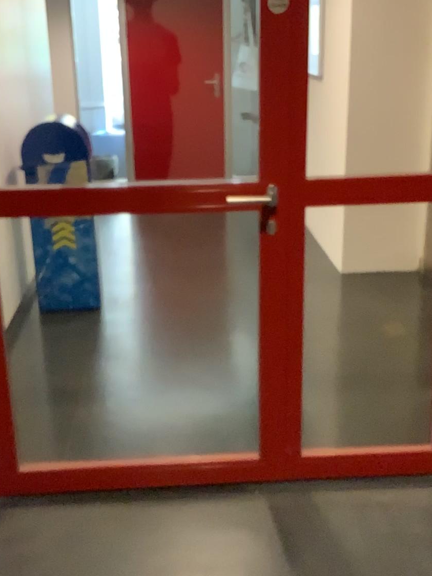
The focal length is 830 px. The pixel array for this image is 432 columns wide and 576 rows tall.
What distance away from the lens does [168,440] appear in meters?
3.28

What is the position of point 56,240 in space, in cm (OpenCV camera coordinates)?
(-93, -27, 485)

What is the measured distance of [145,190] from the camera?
8.52 ft

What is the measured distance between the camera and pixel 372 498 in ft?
9.34

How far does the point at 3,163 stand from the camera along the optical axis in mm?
4354

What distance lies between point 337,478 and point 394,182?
1.06 metres

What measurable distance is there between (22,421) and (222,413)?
842 millimetres

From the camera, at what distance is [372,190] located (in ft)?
8.84

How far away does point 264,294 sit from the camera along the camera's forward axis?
2763 mm

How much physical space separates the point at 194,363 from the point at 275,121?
5.68 ft

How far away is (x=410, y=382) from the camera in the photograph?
3785 millimetres

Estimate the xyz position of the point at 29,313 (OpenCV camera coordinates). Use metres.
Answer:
(-1.06, 0.15, 4.74)

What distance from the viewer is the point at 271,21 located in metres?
2.51

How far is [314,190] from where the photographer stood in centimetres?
267

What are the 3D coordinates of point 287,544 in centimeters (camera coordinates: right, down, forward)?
(23, 81, 260)
